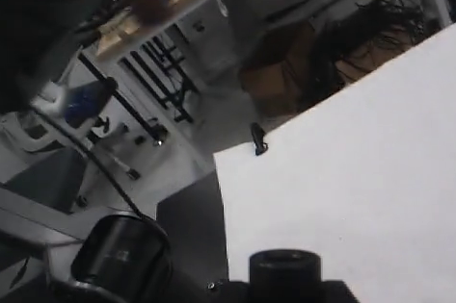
> i need the depth for the brown cardboard box at [275, 74]
a: 2.14 m
b: 4.00 m
a: 2.14 m
> Work out how long the brown cardboard box at [275, 74] is.
a: 0.45 m
b: 0.85 m
a: 0.45 m
